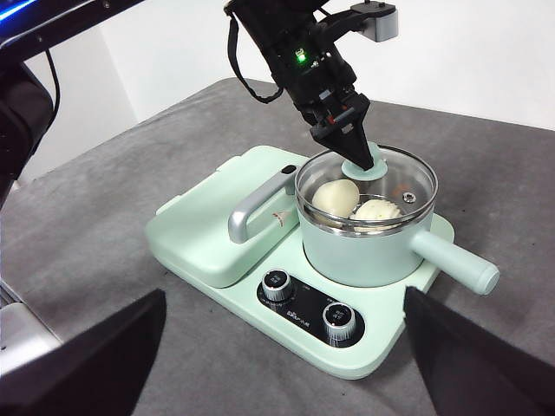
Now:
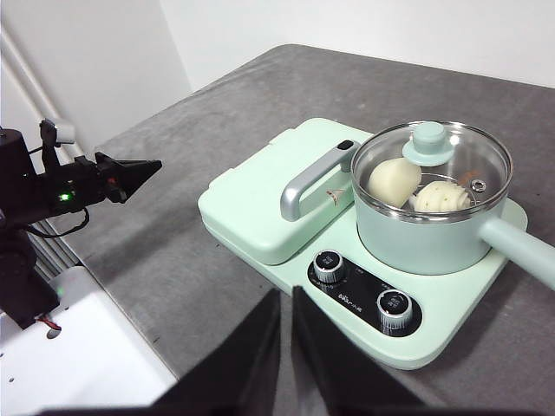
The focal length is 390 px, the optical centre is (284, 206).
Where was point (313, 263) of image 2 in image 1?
[262, 282]
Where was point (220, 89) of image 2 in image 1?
[167, 120]
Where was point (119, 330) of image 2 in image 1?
hidden
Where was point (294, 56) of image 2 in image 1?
[239, 89]
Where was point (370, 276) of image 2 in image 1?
[316, 292]
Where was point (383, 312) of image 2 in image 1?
[329, 324]
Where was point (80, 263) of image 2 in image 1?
[18, 300]
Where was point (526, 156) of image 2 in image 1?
[452, 177]
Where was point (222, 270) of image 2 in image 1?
[171, 298]
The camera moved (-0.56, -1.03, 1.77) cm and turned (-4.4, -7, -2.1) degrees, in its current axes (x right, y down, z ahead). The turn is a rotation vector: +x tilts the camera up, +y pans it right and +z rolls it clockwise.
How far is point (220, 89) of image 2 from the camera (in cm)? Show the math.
In image 1: (167, 120)
Lens distortion: small
Without the rotation = (167, 120) rotated by (4.4, 7, 2.1) degrees = (219, 88)
Shift in x = 219 - 220 = -1 px, too small to triangulate
Depth ≈ 97.5 cm
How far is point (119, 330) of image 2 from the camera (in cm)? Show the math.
In image 1: hidden, so can't triangulate
Depth ≈ 50.7 cm
